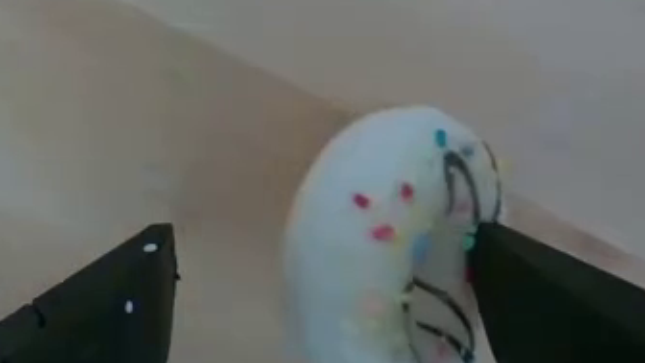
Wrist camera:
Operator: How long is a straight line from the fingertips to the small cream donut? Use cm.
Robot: 1
